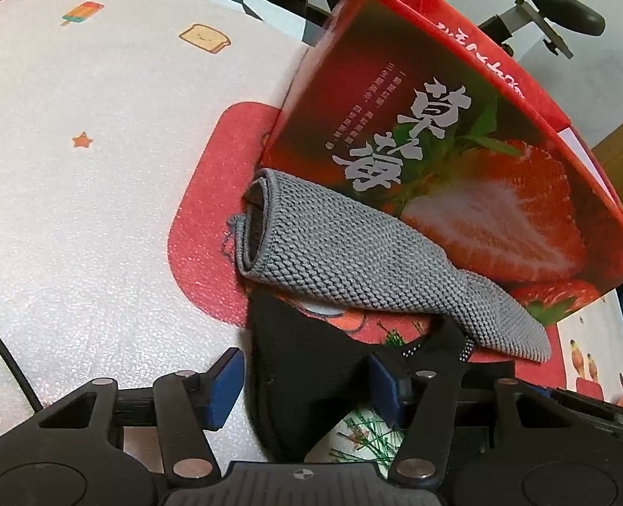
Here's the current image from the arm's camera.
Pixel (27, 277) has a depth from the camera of 13.3 cm.
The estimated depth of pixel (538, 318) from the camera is 30.3 cm.
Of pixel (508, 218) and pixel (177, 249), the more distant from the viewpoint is pixel (508, 218).
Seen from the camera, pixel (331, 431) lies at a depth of 16.8 cm.
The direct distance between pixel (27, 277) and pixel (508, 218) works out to 27.1 cm.
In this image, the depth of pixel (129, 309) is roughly 15.3 cm.
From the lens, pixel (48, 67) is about 19.0 cm away.
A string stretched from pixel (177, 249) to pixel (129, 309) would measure 4.1 cm.
